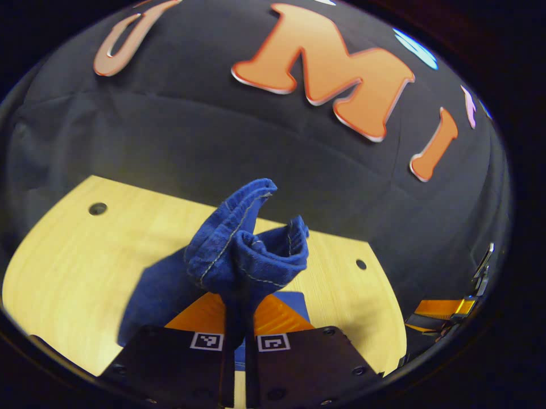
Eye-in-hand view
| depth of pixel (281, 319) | 9 centimetres |
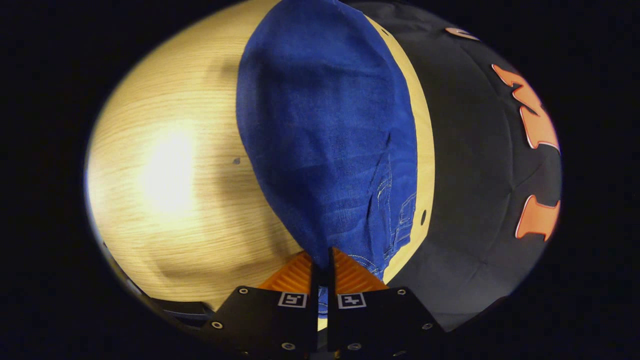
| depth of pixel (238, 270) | 9 centimetres |
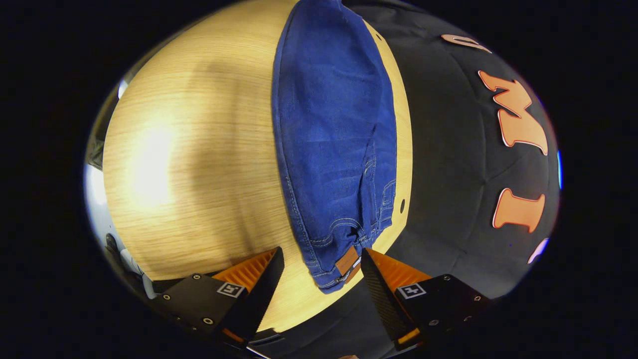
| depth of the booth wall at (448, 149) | 46 centimetres |
